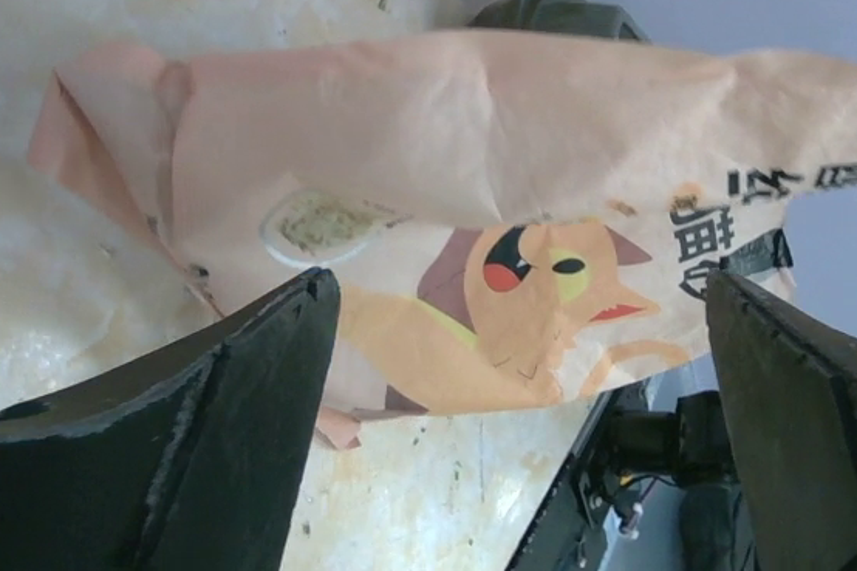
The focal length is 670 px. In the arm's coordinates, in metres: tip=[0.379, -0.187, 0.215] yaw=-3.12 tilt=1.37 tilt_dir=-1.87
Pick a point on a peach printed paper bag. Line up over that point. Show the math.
Peach printed paper bag: pixel (520, 177)
Spot straight below the gripper: (69, 341)
Gap right in the image ≈ 0.017 m
Gap up in the image ≈ 0.034 m
Image right, in the arm's axes = (cos(yaw), sin(yaw)) = (cos(-3.12), sin(-3.12)) = (-1.000, -0.022)
Image up, in the arm's axes = (-sin(yaw), cos(yaw)) = (0.022, -1.000)
Move = gap right × image right + gap up × image up = 0.017 × (-1.000, -0.022) + 0.034 × (0.022, -1.000) = (-0.016, -0.034) m
New position = tip + move = (0.379, -0.187) + (-0.016, -0.034) = (0.363, -0.221) m
Length of the move = √((-0.016)² + (-0.034)²) = 0.038 m
Already lined up (within 0.02 m)? 0.038 ≥ 0.02, so no
